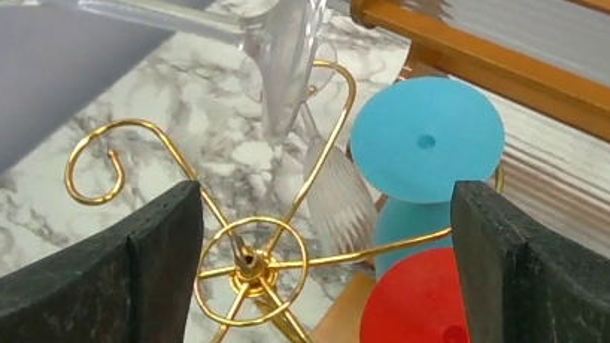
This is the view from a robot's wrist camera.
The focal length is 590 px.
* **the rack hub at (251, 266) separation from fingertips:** 0.148 metres.
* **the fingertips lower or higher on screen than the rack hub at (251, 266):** Higher.
